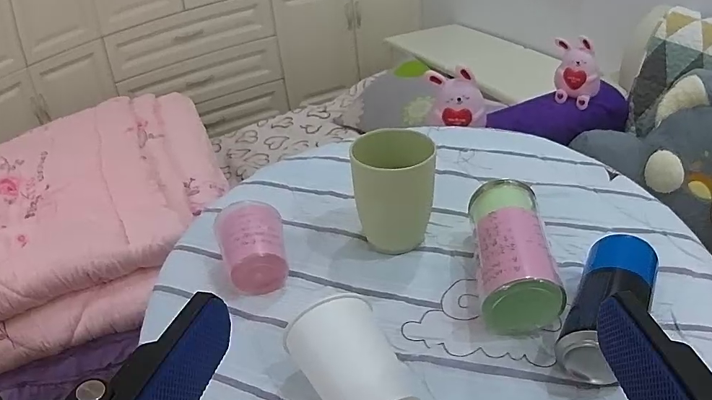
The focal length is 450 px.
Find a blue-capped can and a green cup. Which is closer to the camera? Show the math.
Blue-capped can: at (622, 264), depth ≈ 30.9 cm
Green cup: at (382, 209), depth ≈ 39.5 cm
Depths: 30.9 < 39.5
Answer: blue-capped can
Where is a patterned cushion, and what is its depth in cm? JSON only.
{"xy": [687, 39], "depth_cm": 91.8}
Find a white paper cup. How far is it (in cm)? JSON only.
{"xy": [333, 339], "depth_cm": 27.3}
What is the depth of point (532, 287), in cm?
30.8
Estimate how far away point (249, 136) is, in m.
1.584
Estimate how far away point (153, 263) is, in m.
0.745
